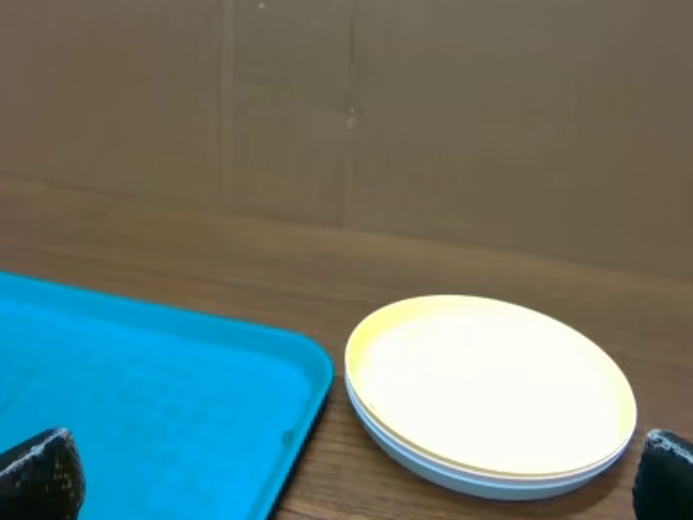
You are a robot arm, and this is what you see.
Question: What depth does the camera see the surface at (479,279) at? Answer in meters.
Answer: 0.560 m

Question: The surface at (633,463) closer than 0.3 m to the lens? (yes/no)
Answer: no

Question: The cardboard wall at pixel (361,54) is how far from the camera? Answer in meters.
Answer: 0.589 m

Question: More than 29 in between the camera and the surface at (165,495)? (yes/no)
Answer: no

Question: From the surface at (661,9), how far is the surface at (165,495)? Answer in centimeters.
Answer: 55.3 cm

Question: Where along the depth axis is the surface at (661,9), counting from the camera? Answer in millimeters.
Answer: 508 mm

